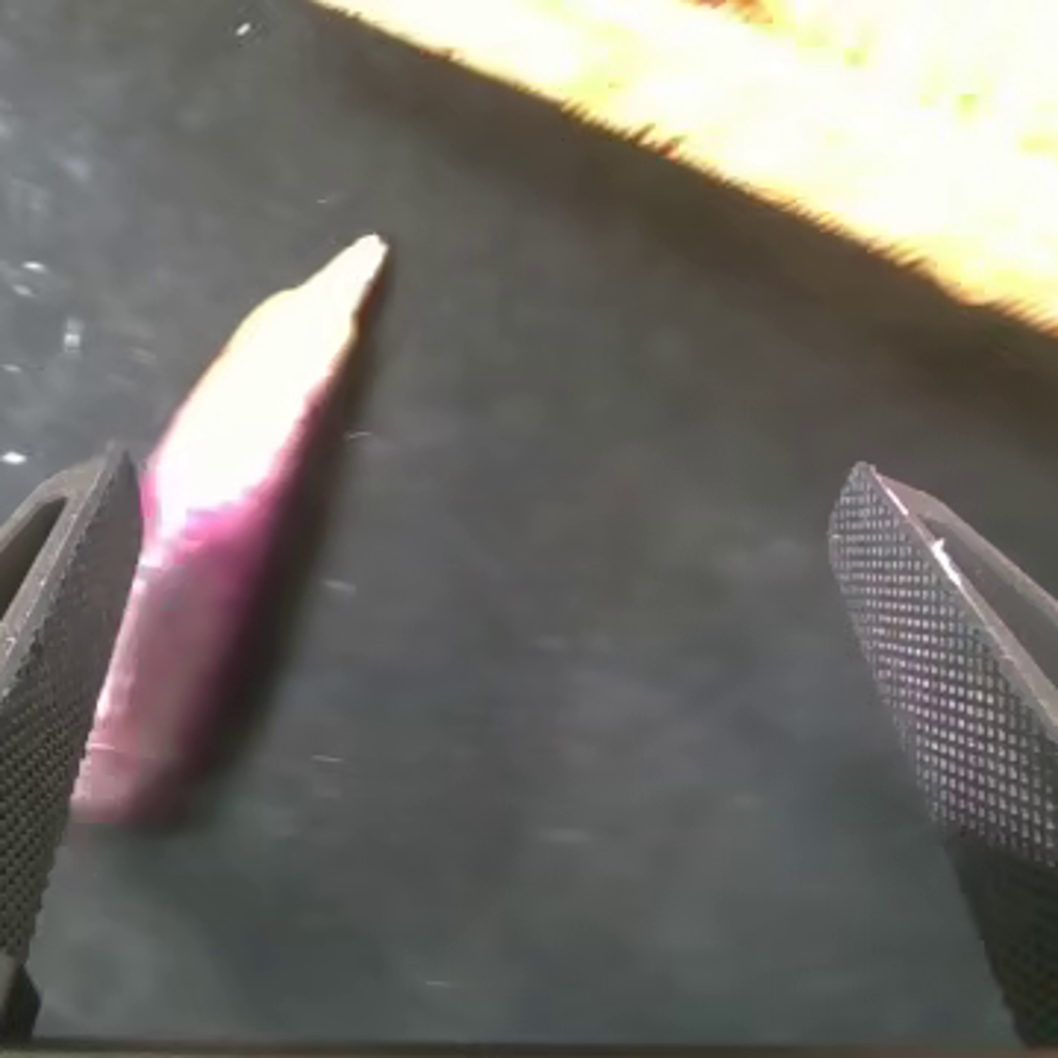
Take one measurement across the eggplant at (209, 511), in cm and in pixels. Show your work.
Actual span ≈ 15.7 cm
Endpoints: (94, 820), (292, 289)
Apparent span = √((292 − 94)² + (820 − 289)²) = 567 px
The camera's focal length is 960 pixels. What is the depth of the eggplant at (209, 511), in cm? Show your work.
Depth = focal length × actual span / apparent span = 960 × 15.7 / 567 = 26.6 cm
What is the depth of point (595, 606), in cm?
25.9
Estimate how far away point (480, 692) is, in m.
0.27
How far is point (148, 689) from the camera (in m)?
0.25
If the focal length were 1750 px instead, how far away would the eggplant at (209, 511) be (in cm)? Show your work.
Depth = focal length × actual span / apparent span = 1750 × 15.7 / 567 = 48.5 cm
